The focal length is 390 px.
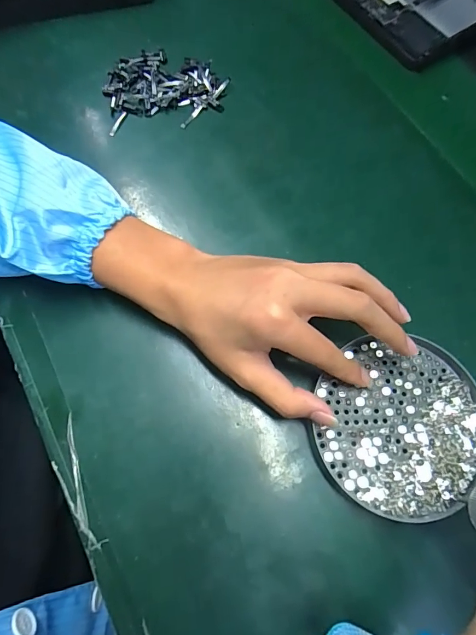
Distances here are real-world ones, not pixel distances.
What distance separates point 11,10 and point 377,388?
479 mm

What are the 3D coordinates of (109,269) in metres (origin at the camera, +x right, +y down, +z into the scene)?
(-0.084, -0.032, 0.259)

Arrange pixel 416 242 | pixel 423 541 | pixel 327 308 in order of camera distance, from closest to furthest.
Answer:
pixel 327 308, pixel 423 541, pixel 416 242

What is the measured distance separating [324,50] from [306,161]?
0.159 m

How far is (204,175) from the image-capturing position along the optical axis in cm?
33.6

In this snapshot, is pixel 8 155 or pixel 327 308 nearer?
pixel 327 308

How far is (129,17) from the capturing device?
0.400 m

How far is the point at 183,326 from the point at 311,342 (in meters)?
0.085

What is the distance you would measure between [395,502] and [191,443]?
13.2 centimetres

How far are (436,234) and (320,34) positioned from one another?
269 mm

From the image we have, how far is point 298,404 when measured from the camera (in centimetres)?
23.2

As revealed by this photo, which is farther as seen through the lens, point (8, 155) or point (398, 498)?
point (8, 155)

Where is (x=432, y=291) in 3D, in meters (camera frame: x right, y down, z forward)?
(0.154, -0.021, 0.300)

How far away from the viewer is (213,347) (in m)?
0.243

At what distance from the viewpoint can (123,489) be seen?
25.3 cm

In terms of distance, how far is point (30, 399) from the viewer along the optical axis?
271mm

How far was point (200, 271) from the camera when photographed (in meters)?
0.253

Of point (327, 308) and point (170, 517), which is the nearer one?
point (327, 308)

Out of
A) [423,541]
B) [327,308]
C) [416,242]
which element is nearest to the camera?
[327,308]

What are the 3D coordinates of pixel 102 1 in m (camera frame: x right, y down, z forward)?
(-0.140, -0.327, 0.394)

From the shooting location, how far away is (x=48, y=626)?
30.2cm

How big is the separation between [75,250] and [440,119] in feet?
1.159

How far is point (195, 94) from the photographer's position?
13.94 inches
